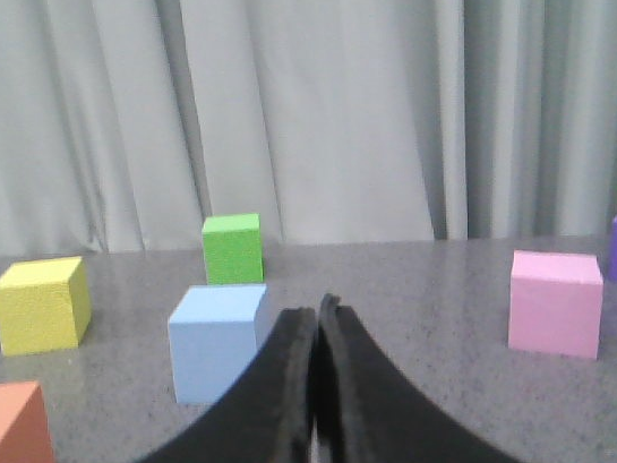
### What's the depth to the spot at pixel (10,234)?
Roughly 75.8 centimeters.

### At what distance from the camera does the spot at pixel (448,225) appear?
Roughly 72.7 centimeters.

### Please report the distance between the lens and the spot at pixel (606,196).
Roughly 71.8 centimeters.

